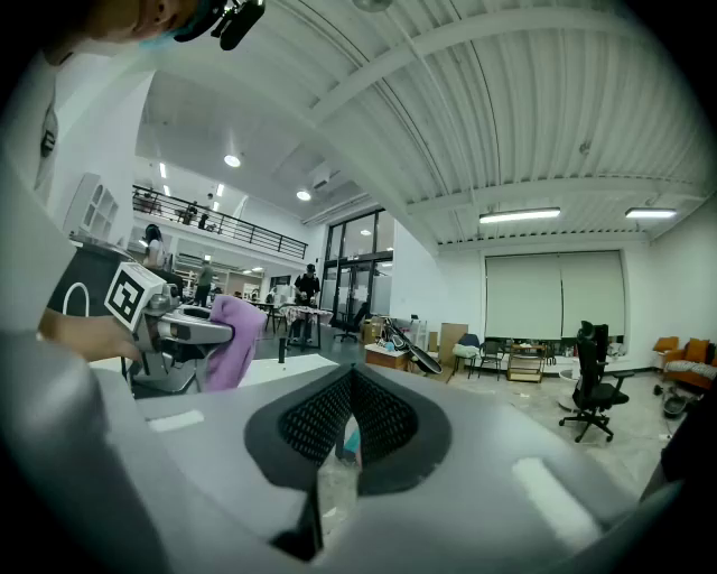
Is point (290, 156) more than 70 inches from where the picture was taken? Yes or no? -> yes
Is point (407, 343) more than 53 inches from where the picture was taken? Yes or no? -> yes
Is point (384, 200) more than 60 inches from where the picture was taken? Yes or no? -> yes
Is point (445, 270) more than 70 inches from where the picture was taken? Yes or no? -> yes
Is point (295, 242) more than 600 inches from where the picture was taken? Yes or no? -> no
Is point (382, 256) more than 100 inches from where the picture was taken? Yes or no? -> yes
